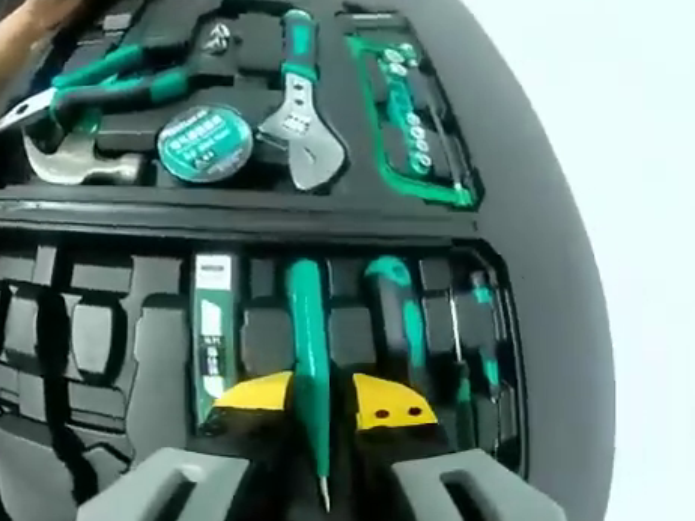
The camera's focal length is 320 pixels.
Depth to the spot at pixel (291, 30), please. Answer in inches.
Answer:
8.4in.
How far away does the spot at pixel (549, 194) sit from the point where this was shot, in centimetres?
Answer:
30.4cm.
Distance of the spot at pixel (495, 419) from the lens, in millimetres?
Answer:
170mm.
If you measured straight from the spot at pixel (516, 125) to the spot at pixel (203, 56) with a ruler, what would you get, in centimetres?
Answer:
35.1cm.
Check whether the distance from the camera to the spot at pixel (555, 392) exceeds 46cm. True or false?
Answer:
False.
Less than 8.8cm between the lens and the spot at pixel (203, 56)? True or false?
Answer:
False.
